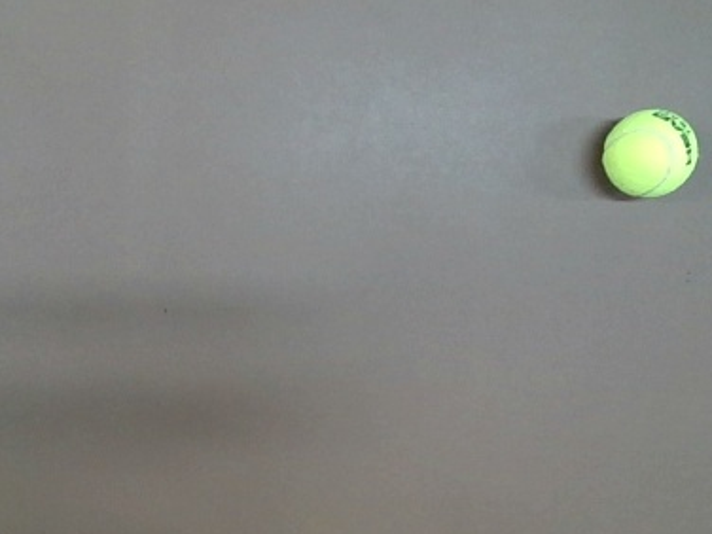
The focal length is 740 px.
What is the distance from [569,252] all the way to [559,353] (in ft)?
0.277

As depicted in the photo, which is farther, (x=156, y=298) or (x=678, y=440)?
(x=678, y=440)

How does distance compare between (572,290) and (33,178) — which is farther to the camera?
(572,290)

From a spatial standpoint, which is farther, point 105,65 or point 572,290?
point 572,290

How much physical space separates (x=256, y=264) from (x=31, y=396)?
0.740 ft

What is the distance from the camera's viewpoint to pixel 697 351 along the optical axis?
637mm

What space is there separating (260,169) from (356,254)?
0.105 m

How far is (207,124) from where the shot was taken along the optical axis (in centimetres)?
58.9

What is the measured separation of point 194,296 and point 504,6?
0.340 meters

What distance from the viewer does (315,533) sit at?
2.068 ft

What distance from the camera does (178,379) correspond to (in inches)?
23.95

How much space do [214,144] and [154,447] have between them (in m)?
0.262

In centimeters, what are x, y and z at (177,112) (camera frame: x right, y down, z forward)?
(-14.5, -12.4, 58.6)

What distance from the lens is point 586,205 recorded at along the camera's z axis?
0.618 metres

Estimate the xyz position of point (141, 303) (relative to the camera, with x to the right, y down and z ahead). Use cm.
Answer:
(-18.0, 3.1, 59.9)

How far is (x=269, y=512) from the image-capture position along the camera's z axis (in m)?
0.625

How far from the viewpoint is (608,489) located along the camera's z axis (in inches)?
25.36

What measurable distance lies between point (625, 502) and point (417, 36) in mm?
432

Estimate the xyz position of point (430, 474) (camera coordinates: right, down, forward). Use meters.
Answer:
(0.064, 0.179, 0.632)

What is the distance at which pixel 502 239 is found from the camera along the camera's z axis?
616mm

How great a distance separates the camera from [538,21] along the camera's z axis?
1.968ft
